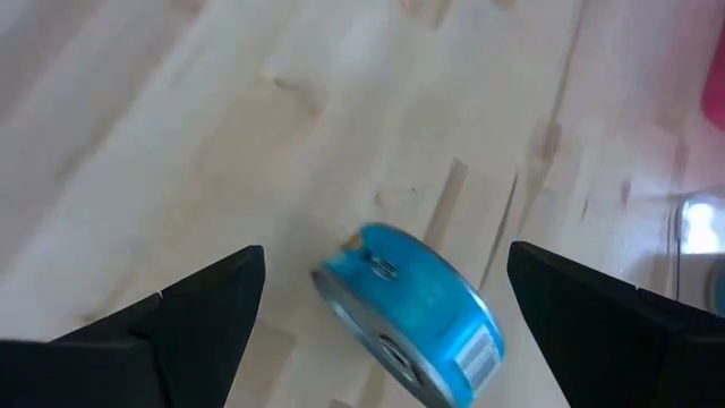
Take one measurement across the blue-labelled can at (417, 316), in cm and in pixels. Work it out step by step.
True size ~ 7.3 cm
Opposite edges: (348, 241), (483, 386)
Apparent size = sqrt((483 - 348)**2 + (386 - 241)**2) = 198 px
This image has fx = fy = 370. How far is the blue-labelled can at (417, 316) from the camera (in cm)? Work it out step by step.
Distance from the camera = focal length * true size / apparent size = 370 * 7.3 / 198 = 13.6 cm
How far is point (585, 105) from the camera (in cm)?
27.1
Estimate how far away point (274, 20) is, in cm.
22.6
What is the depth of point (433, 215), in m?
0.22
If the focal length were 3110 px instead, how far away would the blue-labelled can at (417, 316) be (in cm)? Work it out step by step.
Distance from the camera = focal length * true size / apparent size = 3110 * 7.3 / 198 = 114.7 cm
